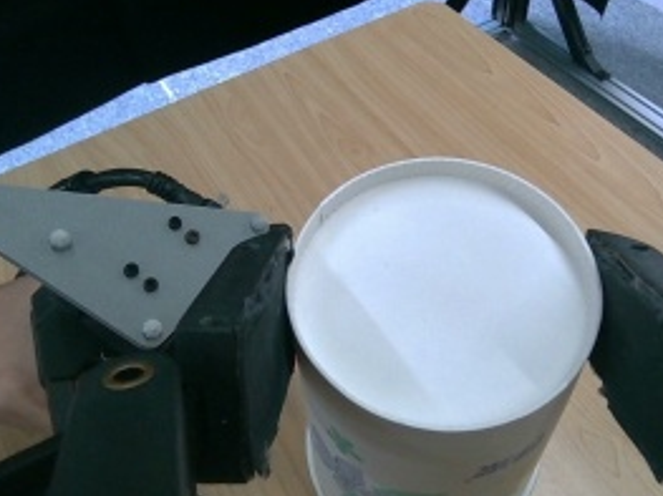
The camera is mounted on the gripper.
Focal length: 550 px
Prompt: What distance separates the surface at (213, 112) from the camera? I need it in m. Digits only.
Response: 0.535

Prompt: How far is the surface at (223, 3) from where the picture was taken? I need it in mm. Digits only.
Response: 1260

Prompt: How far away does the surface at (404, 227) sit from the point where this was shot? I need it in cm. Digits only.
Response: 9.9

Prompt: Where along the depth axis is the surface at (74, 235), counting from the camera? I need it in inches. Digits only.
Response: 6.6

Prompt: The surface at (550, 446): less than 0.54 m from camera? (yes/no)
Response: yes

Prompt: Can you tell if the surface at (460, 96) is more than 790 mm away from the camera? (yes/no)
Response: no

